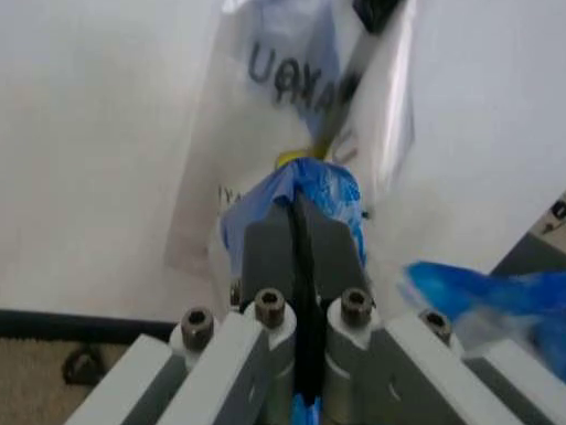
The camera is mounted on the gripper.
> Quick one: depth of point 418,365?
6.8 cm.
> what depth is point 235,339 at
Depth: 7.5 cm.
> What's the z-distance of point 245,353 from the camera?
7.2 cm, roughly.
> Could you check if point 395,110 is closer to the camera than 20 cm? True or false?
False.
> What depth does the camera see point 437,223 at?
Around 63.1 cm.
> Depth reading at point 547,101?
Roughly 52.4 cm from the viewpoint.
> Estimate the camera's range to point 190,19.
Looks like 34.4 cm.
